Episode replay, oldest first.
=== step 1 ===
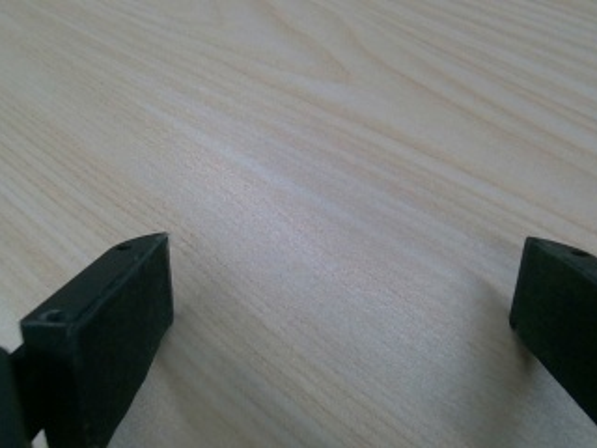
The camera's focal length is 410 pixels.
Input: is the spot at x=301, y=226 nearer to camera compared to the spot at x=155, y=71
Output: Yes.
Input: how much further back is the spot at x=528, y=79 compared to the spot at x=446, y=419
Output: Around 5.1 centimeters.
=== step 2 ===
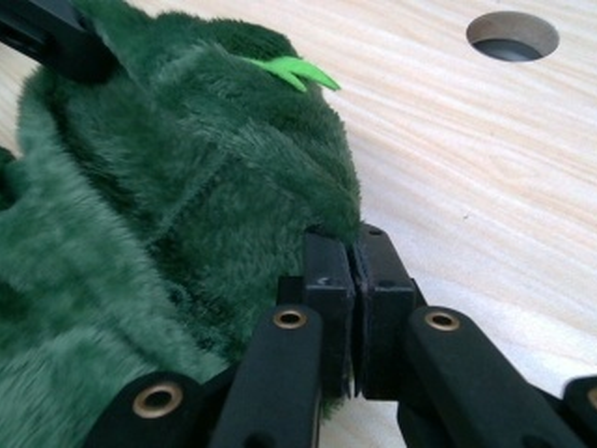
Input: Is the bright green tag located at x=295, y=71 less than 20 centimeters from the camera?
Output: Yes.
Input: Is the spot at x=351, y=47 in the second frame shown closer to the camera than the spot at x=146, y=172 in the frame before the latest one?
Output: No.
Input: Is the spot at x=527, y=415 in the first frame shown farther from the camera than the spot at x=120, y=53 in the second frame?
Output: No.
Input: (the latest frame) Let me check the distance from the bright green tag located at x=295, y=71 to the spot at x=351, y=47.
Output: Around 15.8 centimeters.
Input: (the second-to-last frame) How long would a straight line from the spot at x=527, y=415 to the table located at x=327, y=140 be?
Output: Around 9.0 centimeters.
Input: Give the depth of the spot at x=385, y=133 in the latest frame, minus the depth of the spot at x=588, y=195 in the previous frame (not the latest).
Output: 8.3 centimeters.
